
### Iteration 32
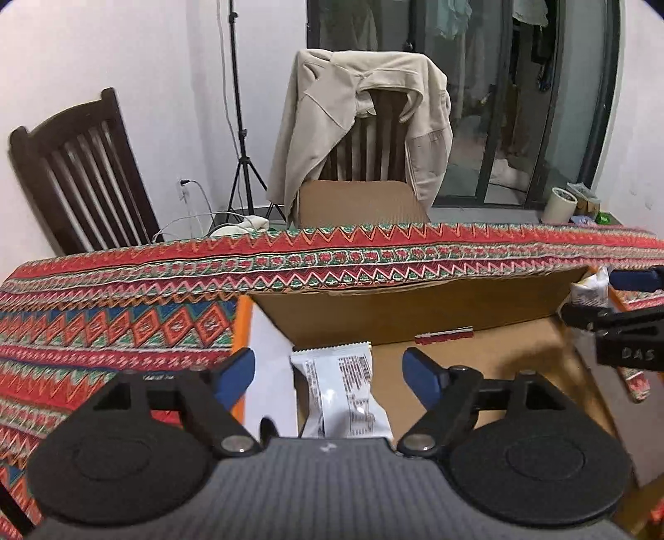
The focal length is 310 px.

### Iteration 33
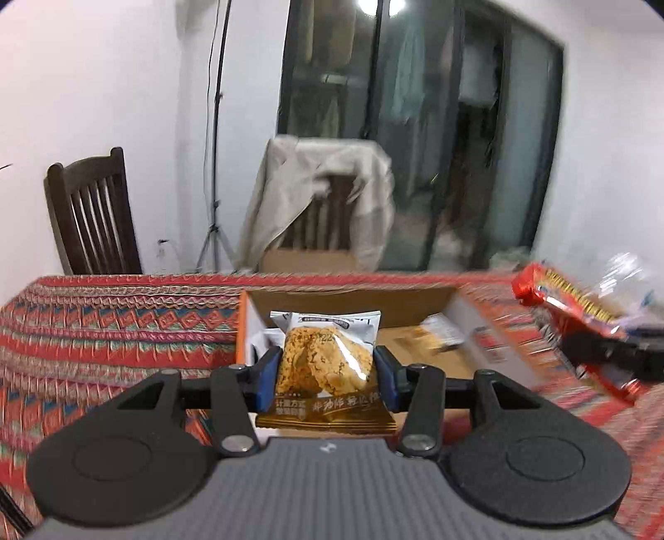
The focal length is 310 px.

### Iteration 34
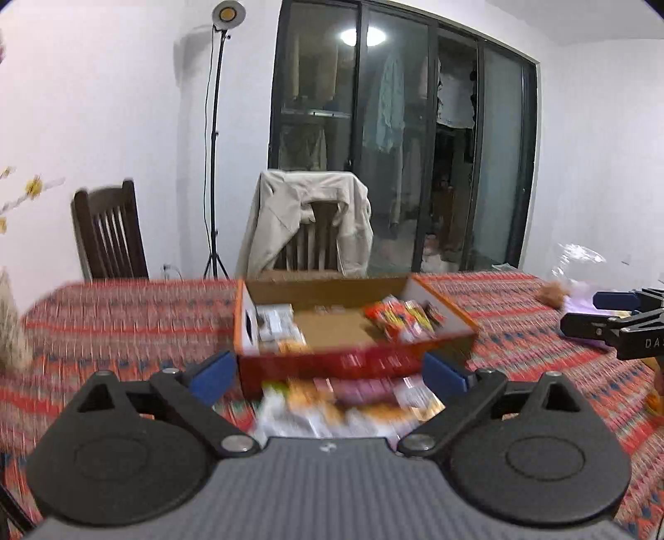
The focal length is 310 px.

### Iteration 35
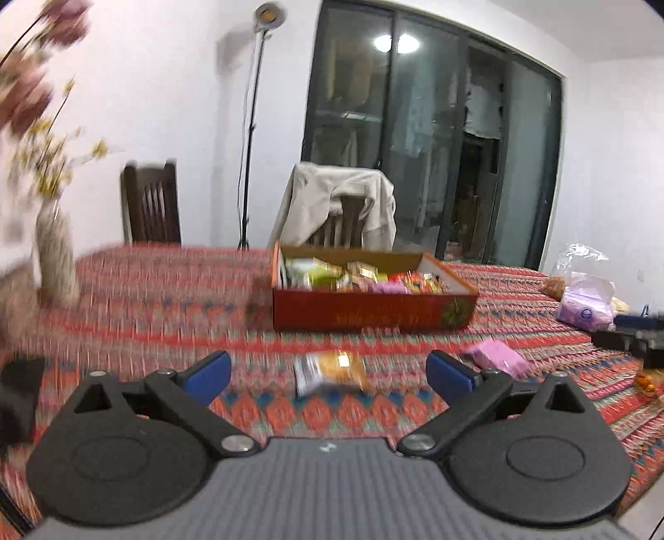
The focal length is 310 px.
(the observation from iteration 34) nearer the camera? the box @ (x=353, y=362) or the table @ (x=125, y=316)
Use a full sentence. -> In the depth comparison of the box @ (x=353, y=362) and the table @ (x=125, y=316), the closer one is the box.
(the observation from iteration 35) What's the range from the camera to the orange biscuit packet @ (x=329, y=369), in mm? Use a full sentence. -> The camera sees the orange biscuit packet @ (x=329, y=369) at a depth of 347 mm.
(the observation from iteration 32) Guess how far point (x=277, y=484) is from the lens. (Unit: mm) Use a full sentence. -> Point (x=277, y=484) is at a depth of 47 mm.
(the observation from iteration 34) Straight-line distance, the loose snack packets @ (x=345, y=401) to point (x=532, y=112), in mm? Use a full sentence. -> The 3D distance between the loose snack packets @ (x=345, y=401) and point (x=532, y=112) comes to 3122 mm.
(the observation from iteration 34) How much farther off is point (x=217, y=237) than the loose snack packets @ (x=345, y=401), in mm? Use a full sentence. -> The range offset of point (x=217, y=237) beyond the loose snack packets @ (x=345, y=401) is 1597 mm.
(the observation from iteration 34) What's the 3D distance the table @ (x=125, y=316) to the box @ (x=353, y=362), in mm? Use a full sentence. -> The vector from the table @ (x=125, y=316) to the box @ (x=353, y=362) has a length of 439 mm.
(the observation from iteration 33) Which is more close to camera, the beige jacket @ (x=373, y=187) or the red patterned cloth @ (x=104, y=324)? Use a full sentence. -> Out of the beige jacket @ (x=373, y=187) and the red patterned cloth @ (x=104, y=324), closest to the camera is the red patterned cloth.
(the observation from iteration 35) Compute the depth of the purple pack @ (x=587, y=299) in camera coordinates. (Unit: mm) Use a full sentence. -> The camera is separated from the purple pack @ (x=587, y=299) by 517 mm.
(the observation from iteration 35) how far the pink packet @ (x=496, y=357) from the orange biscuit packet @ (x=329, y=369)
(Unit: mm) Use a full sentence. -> The pink packet @ (x=496, y=357) and the orange biscuit packet @ (x=329, y=369) are 237 mm apart.
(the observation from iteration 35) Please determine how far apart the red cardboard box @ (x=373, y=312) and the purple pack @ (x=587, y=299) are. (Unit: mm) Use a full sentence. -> The real-world distance between the red cardboard box @ (x=373, y=312) and the purple pack @ (x=587, y=299) is approximately 517 mm.
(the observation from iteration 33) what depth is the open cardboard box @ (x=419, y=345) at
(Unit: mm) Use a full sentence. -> The estimated depth of the open cardboard box @ (x=419, y=345) from the camera is 419 mm.
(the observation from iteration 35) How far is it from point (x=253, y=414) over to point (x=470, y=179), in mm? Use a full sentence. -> Point (x=253, y=414) and point (x=470, y=179) are 3901 mm apart.
